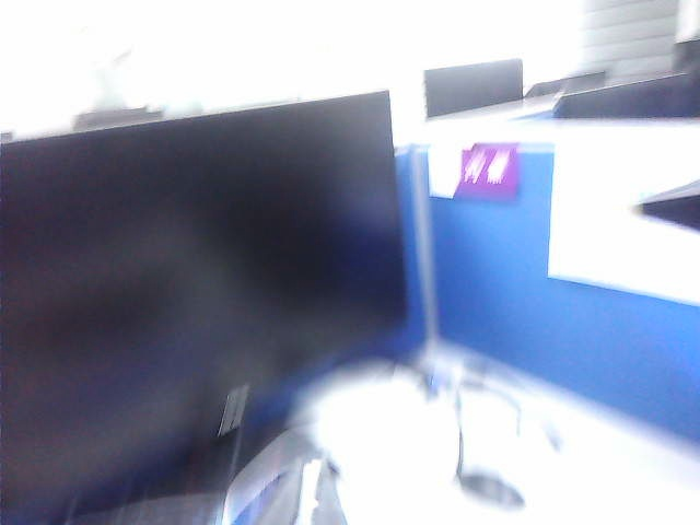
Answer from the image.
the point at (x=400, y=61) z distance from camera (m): 2.724
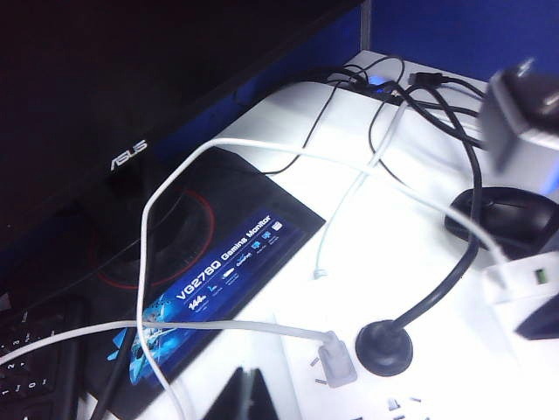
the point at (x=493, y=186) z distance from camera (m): 0.367
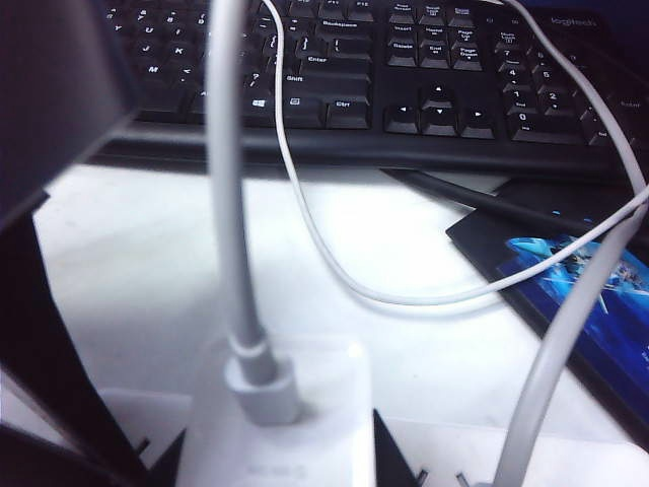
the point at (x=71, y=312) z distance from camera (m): 0.200
